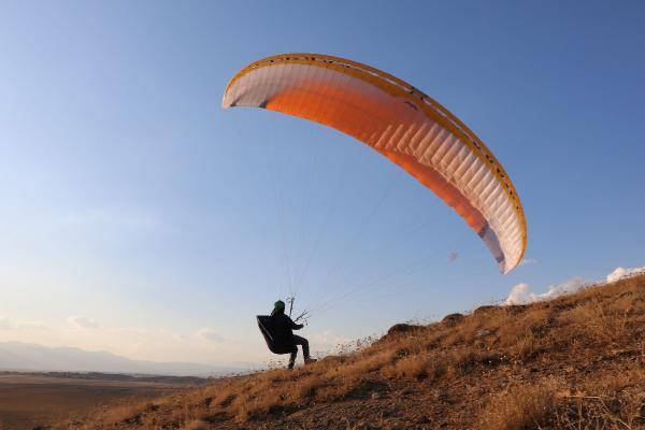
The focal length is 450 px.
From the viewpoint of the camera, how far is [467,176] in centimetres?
1186

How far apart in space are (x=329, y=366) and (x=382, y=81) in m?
7.41

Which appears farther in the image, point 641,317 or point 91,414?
point 91,414

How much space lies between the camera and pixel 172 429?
8320mm

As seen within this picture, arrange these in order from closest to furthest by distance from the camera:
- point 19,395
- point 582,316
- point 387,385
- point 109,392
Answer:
point 387,385
point 582,316
point 19,395
point 109,392

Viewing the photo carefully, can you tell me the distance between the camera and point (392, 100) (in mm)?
11938

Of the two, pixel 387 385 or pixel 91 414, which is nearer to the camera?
pixel 387 385

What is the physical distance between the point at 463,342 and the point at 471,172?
4.25m

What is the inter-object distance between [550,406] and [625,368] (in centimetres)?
264

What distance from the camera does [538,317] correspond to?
11023mm

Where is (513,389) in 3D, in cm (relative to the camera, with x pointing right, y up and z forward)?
(239, -219, 570)

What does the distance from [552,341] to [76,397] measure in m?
21.6

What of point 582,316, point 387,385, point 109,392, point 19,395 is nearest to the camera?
point 387,385

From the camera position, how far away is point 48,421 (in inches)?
504

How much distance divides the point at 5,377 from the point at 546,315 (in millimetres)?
46044

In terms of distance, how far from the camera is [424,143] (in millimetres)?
12188

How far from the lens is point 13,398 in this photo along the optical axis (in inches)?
806

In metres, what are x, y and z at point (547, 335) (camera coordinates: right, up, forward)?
(4.76, -2.55, 9.60)

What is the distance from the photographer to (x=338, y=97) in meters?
12.4

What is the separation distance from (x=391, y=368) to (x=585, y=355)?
3.52 meters

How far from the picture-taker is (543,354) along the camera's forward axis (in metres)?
8.59

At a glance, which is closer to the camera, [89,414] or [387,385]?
[387,385]

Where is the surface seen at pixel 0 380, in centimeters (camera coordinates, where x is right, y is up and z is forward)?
(-2501, -1282, 3531)
